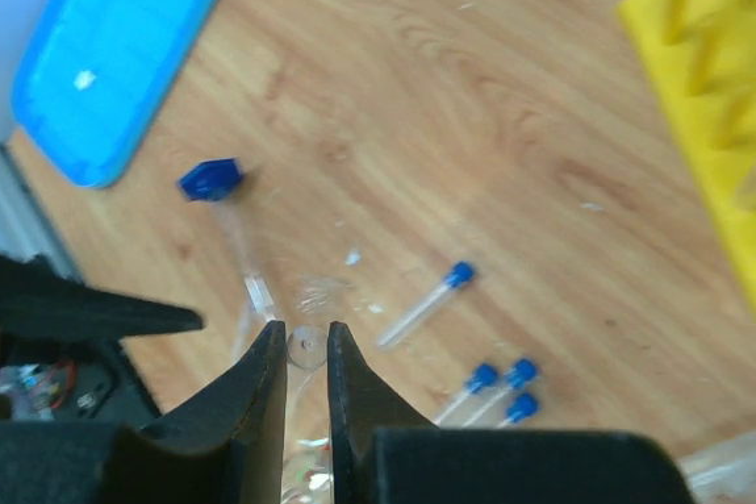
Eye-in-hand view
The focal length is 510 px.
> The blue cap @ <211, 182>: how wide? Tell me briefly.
Probably around 4.7 centimetres.
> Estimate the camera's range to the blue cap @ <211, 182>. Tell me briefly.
About 41.0 centimetres.
